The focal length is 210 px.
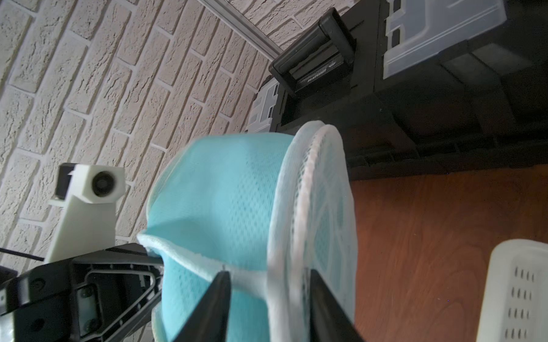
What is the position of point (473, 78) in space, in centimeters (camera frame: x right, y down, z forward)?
(14.6, -6.4, 15.5)

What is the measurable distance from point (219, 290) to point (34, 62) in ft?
2.179

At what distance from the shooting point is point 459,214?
0.265 m

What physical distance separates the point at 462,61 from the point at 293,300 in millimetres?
196

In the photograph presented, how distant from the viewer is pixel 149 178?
571 mm

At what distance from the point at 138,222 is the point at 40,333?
0.480 m

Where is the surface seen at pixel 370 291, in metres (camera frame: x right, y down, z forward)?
(0.144, 0.167, 0.316)

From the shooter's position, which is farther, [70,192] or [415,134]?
[415,134]

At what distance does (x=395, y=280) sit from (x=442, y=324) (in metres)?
0.059

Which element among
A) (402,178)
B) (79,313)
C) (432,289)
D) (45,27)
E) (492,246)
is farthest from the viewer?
(45,27)

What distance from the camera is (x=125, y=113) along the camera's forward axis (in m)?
0.519

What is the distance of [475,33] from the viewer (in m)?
0.152

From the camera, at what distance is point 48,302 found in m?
0.149

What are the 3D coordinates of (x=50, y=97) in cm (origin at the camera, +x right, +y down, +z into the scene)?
(-50.8, -15.7, 44.5)

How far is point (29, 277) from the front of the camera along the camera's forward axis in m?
0.142

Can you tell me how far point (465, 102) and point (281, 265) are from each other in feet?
0.633

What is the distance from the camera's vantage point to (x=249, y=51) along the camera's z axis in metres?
0.653

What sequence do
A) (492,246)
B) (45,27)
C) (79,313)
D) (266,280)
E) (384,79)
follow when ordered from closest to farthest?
(266,280), (79,313), (384,79), (492,246), (45,27)

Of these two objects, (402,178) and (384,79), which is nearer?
(384,79)

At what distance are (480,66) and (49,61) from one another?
72.4 cm

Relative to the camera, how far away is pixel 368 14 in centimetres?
24.9

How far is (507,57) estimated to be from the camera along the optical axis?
0.141m

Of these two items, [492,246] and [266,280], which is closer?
[266,280]
